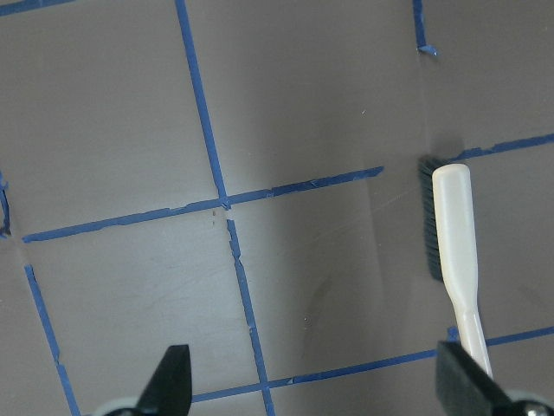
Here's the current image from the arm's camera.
Estimate the distance from the camera to the spot at (x=440, y=334).
=> The depth is 512 mm.
Estimate the distance from the camera to the spot at (x=302, y=177).
=> The depth is 461 mm.
Estimate the distance from the camera to the spot at (x=193, y=88).
=> The depth is 433 mm.
Estimate the distance from the camera to the spot at (x=149, y=346).
=> The depth is 503 mm.
Estimate the distance from the camera to the spot at (x=71, y=178).
=> The depth is 451 mm.
Estimate the distance from the camera to the spot at (x=383, y=256).
=> The depth is 487 mm.
Camera distance of the spot at (x=67, y=94)?
=> 429 mm, roughly.
